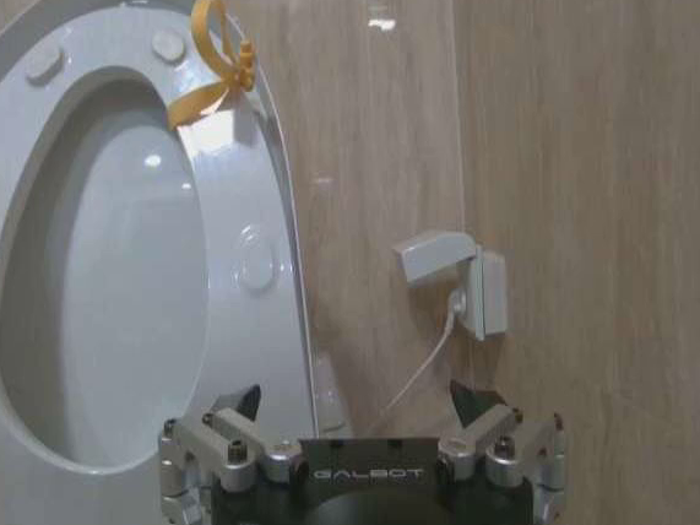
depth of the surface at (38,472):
0.341 m
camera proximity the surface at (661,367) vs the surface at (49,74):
the surface at (661,367)
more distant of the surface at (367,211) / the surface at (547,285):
the surface at (367,211)
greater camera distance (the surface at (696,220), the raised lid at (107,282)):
the raised lid at (107,282)
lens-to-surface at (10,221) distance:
0.370 m
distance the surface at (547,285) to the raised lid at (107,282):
0.507 m
